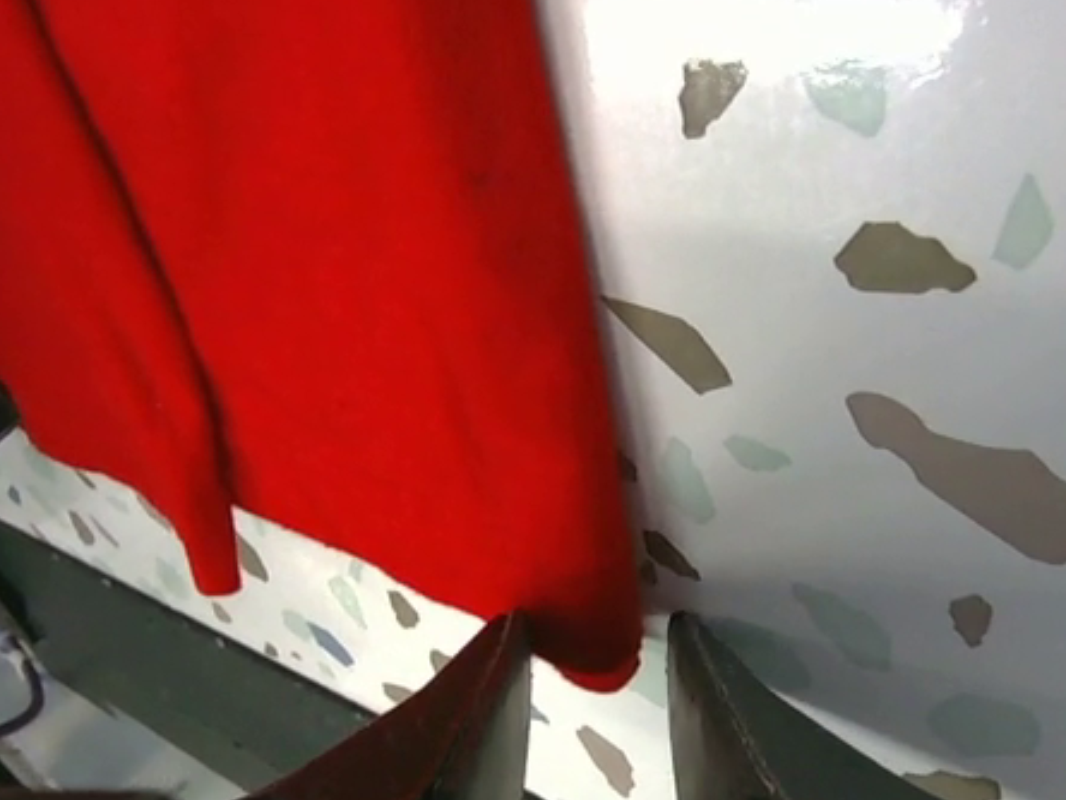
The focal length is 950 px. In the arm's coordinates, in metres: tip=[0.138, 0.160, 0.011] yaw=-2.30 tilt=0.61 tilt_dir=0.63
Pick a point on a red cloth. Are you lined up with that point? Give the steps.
Red cloth: at (222, 186)
Going straight down, the gripper lands at: (598, 628)
Offset right in the image ≈ -0.068 m
Offset up in the image ≈ 0.056 m
Image right, in the arm's axes = (cos(yaw), sin(yaw)) = (cos(-2.30), sin(-2.30)) = (-0.666, -0.746)
Image up, in the arm's axes = (-sin(yaw), cos(yaw)) = (0.746, -0.666)
Move = offset right × image right + offset up × image up = -0.068 × (-0.666, -0.746) + 0.056 × (0.746, -0.666) = (0.087, 0.013) m
Goal = tip + move = (0.138, 0.160) + (0.087, 0.013) = (0.225, 0.173) m
Length of the move = √(0.087² + 0.013²) = 0.088 m
Lined up (within 0.02 m)? 0.088 ≥ 0.02, so no
